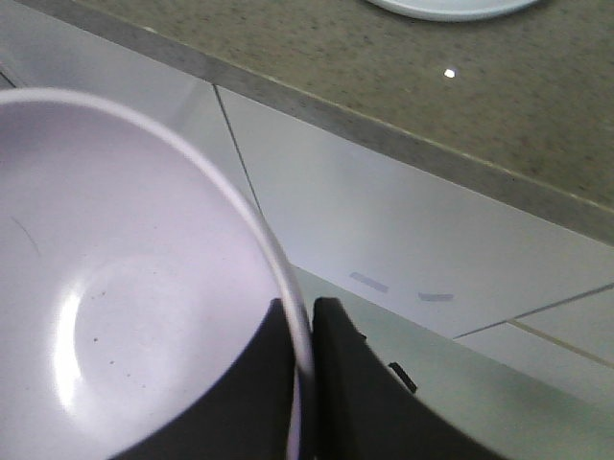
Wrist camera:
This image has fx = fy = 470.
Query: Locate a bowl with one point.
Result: (126, 287)
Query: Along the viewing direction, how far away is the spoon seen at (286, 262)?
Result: I can't answer that: there isn't a spoon in the photo.
